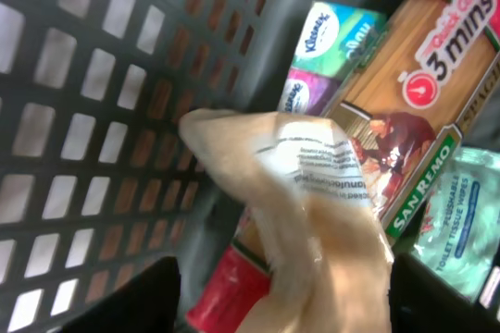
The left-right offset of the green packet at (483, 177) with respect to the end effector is 14.1 centimetres to the right.
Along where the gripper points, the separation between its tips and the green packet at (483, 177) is 9.8 centimetres.
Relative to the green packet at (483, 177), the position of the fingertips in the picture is lower.
